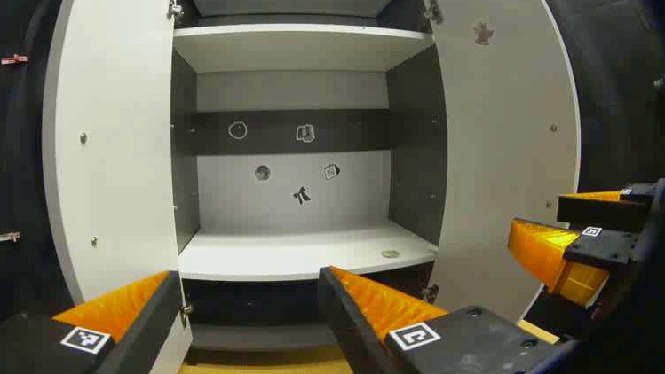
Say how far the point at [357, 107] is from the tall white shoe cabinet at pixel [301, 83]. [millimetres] approximately 166 mm
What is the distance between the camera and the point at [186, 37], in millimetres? approximately 369 mm
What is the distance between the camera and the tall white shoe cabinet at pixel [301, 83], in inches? approximately 27.0 in
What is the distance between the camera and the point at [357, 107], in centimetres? approximately 73.5 cm
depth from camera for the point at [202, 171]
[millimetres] approximately 653 mm
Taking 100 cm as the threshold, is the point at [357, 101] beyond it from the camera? no
